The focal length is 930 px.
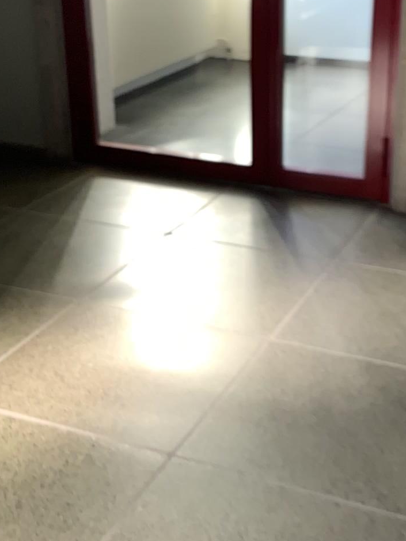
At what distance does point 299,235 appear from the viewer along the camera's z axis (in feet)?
12.4

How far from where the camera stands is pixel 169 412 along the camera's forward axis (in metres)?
2.63

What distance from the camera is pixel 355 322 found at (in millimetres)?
3094

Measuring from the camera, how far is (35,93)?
15.5 ft

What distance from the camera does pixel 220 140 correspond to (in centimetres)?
471

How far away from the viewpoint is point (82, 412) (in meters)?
2.64

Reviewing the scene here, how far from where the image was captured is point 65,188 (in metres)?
4.39

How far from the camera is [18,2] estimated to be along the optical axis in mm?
4549

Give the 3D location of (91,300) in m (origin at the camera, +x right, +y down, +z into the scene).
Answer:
(-0.39, 0.10, 3.26)

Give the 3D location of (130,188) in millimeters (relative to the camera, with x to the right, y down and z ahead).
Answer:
(-339, -387, 4365)

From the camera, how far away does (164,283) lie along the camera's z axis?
3.38 metres

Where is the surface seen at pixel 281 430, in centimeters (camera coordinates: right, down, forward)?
(21, 43, 254)
